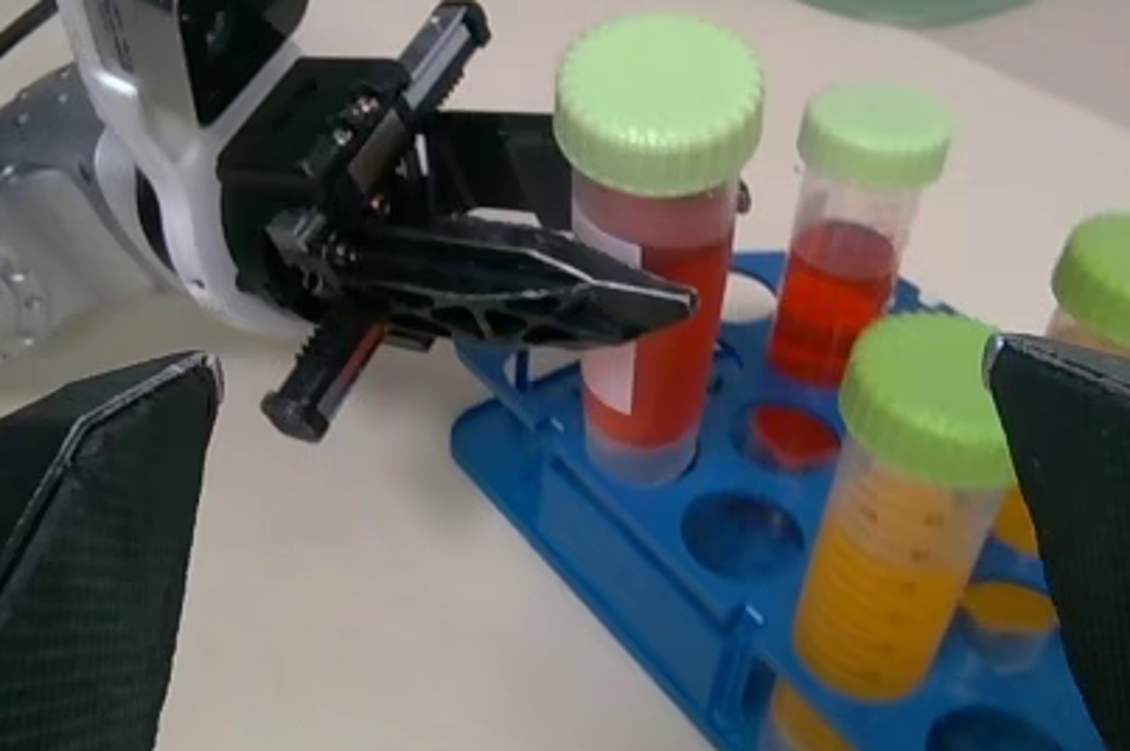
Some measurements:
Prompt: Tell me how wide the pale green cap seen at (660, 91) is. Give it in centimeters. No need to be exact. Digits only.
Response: 4

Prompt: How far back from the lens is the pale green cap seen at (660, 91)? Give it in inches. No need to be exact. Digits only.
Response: 8

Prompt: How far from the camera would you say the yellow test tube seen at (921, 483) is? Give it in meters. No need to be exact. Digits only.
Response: 0.18

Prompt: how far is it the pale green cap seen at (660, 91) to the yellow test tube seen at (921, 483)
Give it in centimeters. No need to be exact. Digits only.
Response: 8

